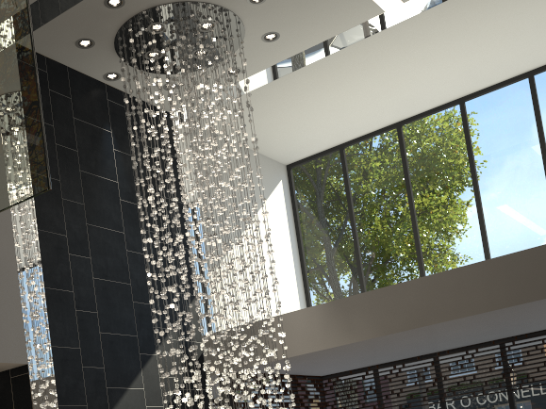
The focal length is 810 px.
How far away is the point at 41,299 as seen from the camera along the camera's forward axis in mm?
7448

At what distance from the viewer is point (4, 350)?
271 inches

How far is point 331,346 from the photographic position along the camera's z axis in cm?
875

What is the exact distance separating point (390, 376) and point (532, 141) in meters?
3.37

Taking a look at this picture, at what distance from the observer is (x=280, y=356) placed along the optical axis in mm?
9063

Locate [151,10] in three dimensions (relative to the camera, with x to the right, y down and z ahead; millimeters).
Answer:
(-1137, -1737, 8162)

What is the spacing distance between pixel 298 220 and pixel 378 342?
3.52 m

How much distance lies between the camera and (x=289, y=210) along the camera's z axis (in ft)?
39.4

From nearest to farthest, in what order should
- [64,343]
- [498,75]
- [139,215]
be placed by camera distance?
[64,343]
[139,215]
[498,75]

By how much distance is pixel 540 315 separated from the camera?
8614mm

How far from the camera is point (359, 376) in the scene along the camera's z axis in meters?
10.9

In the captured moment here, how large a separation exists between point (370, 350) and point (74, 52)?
4.47 metres

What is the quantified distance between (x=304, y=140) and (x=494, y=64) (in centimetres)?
262

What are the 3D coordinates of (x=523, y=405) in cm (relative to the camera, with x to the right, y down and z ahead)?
(307, 242, 977)

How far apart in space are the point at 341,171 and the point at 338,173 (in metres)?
0.07

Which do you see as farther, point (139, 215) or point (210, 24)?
point (139, 215)

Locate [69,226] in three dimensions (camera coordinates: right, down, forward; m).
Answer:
(-1.99, 0.21, 8.08)

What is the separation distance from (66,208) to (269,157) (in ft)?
14.3

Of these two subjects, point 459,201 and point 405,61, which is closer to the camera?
point 405,61

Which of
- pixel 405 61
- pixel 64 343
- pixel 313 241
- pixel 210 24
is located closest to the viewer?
pixel 64 343

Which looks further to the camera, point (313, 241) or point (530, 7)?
point (313, 241)

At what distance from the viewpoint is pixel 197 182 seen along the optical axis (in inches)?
303

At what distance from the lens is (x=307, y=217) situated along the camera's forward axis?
39.3 feet
